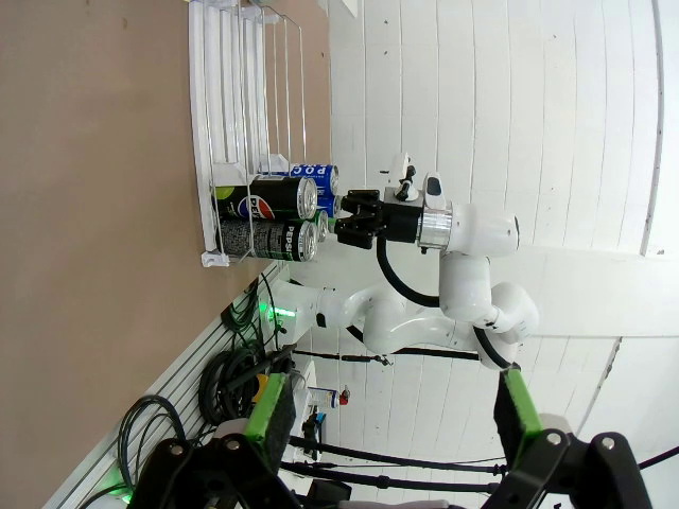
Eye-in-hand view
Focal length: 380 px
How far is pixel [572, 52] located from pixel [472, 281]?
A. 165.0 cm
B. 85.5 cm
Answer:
A
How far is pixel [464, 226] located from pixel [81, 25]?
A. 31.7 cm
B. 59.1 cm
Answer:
B
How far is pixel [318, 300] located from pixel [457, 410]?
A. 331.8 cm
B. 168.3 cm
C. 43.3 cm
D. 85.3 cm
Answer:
B
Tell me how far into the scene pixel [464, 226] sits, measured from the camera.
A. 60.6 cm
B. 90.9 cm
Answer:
A
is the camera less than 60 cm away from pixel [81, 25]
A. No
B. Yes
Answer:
B
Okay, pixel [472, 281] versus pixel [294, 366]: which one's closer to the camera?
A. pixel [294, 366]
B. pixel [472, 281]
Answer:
B
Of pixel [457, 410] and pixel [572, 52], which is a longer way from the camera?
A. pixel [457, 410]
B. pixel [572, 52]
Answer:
A
